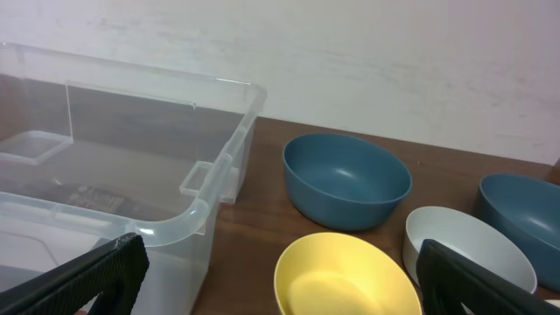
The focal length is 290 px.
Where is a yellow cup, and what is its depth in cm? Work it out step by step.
Pixel: (339, 278)
Edge pixels: (275, 273), (404, 273)
Size in pixels = 404 - 275 = 129 px
Real size ~ 11.5 cm
Depth = focal length * real size / size in pixels = 290 * 11.5 / 129 = 25.9 cm
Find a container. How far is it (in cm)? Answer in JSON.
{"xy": [125, 135], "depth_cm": 42.0}
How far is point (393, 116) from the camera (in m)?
0.582
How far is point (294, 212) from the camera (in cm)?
37.1
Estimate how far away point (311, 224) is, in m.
0.355
